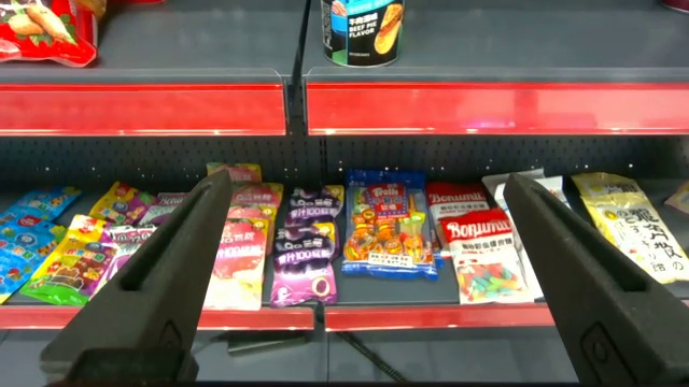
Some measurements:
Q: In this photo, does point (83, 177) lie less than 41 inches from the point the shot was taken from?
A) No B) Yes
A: B
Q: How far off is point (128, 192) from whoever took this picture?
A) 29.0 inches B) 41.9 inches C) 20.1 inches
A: A
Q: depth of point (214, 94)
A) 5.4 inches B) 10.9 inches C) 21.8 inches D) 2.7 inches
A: B
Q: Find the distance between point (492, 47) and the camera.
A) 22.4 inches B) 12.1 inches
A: B
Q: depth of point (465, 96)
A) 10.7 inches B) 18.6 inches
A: A
